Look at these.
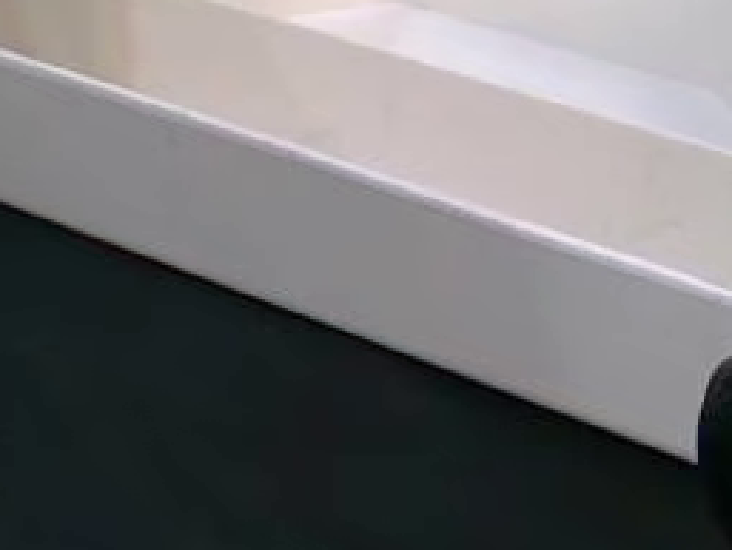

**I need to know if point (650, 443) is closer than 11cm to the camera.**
no

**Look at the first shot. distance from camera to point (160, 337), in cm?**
22.2cm

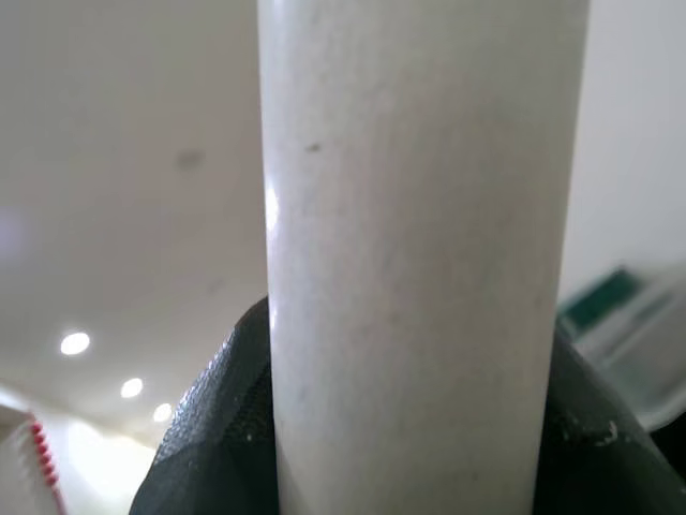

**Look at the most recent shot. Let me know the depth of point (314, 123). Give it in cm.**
5.1cm

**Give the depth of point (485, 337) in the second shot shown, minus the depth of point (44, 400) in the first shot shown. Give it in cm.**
-15.2cm

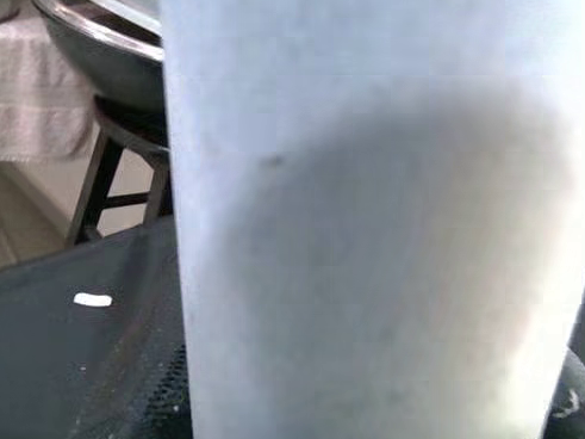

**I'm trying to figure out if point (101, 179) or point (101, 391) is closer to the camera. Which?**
point (101, 391)

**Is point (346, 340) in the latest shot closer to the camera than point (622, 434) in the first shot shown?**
yes

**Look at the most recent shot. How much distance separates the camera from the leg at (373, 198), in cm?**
4.7cm

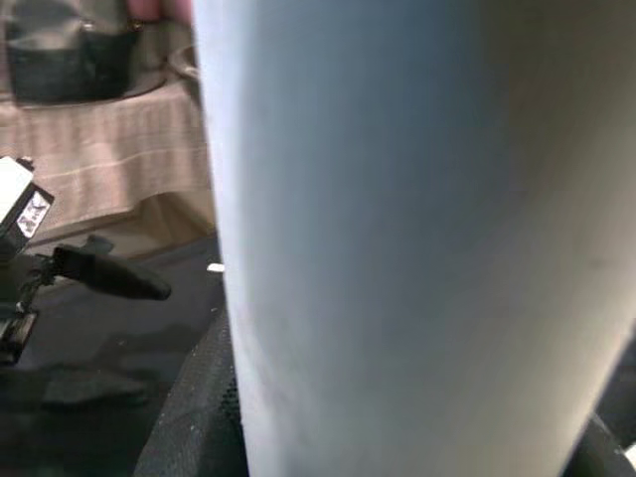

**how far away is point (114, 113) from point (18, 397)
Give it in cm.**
47.8cm

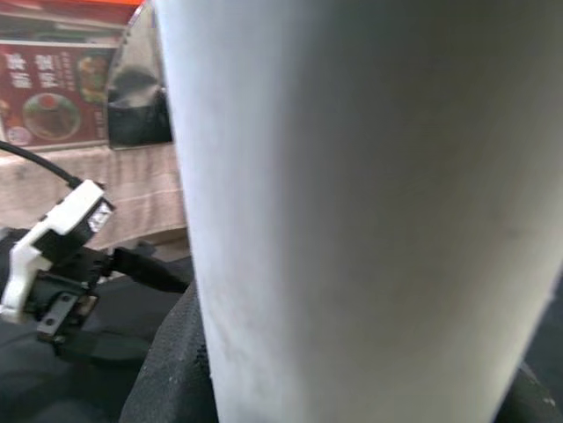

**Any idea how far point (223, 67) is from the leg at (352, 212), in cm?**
2.5cm

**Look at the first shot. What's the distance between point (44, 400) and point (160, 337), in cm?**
2.8cm

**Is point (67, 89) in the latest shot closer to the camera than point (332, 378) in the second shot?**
no

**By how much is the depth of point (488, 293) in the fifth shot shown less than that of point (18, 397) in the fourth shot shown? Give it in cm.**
18.6cm

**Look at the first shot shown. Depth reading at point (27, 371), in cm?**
20.9cm

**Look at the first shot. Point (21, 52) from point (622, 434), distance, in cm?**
16.7cm

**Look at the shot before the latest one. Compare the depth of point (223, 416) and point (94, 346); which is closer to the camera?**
point (223, 416)

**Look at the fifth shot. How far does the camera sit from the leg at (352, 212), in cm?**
4.7cm

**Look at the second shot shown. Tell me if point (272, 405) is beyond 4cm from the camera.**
yes

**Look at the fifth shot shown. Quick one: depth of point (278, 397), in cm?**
6.2cm

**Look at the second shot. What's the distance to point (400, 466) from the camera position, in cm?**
5.3cm

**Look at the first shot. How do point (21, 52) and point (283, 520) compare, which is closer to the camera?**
point (283, 520)

